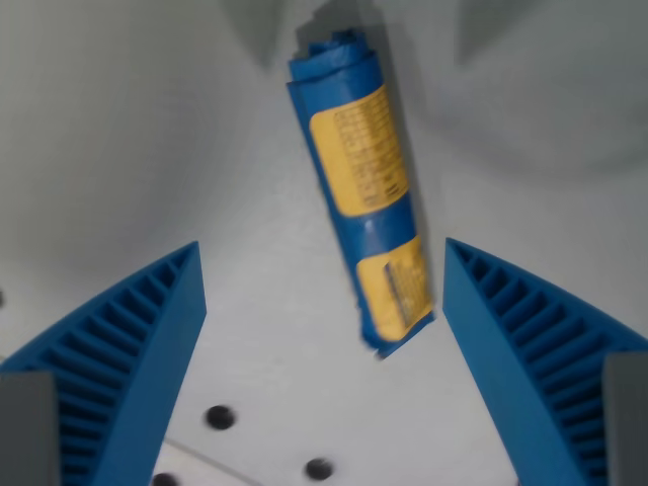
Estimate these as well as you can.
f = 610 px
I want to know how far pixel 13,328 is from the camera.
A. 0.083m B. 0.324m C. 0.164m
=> B
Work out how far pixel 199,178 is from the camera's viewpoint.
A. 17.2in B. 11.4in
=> B
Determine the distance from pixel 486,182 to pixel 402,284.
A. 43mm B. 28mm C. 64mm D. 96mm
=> C
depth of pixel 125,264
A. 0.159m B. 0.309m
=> B
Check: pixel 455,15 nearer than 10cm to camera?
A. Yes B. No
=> B
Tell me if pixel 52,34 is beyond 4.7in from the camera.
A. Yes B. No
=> A
